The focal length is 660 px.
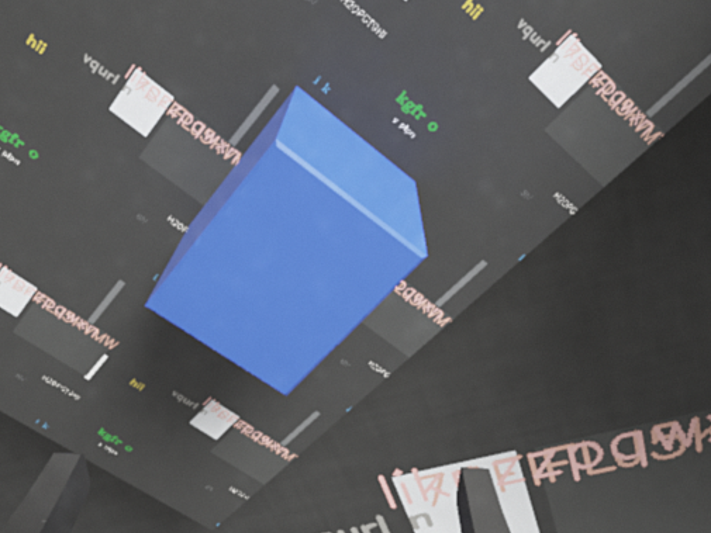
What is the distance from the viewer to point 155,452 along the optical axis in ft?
0.550

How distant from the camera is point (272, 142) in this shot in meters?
0.096

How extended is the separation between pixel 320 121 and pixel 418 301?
0.158 ft

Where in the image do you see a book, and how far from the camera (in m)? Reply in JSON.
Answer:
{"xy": [165, 63], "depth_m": 0.121}

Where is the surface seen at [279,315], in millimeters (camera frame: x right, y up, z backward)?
(-13, -8, -108)

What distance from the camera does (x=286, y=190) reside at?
98mm

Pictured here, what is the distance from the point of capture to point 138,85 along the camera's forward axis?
0.405 ft

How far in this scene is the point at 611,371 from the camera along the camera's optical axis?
18.5 centimetres

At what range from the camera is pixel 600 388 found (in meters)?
0.188

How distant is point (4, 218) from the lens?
0.449 ft

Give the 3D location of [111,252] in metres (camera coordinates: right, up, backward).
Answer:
(-0.052, 0.003, -0.140)

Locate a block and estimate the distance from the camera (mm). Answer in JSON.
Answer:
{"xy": [293, 246], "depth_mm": 102}

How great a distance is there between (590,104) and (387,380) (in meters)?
0.095

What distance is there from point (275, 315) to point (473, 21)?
6.2 cm

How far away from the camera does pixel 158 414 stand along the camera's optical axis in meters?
0.161
